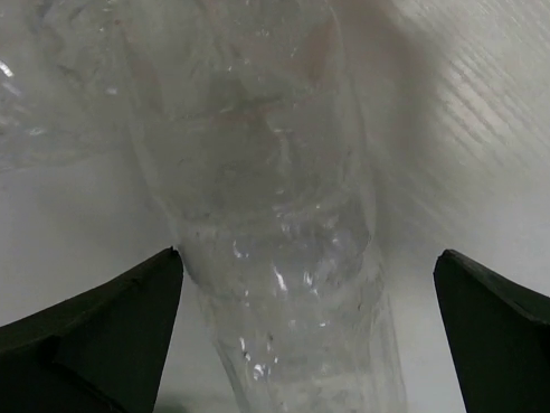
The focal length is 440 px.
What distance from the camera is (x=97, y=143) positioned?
0.17 m

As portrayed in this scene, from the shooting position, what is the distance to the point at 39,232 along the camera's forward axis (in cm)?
19.1

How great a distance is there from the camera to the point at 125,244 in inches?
7.40

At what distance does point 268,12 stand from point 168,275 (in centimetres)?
8.0

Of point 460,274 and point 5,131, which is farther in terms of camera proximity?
point 5,131

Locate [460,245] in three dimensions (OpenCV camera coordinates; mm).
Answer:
(73, 16, 168)

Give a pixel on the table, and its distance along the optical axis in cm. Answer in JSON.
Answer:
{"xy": [542, 86], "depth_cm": 13.6}

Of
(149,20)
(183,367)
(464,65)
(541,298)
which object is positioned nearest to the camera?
(541,298)

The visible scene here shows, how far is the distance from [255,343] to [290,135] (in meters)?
0.07

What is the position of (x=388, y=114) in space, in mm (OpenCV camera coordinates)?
(39, -32, 148)

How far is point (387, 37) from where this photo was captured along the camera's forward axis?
0.14 metres

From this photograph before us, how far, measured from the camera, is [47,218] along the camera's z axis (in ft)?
0.61

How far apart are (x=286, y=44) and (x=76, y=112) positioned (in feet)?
0.28

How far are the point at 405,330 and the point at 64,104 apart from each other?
0.16 meters

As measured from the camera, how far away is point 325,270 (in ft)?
0.46

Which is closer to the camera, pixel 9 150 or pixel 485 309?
pixel 485 309

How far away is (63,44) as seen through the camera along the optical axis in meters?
0.14

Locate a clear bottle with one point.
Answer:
(273, 231)

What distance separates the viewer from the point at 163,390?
22.7 cm
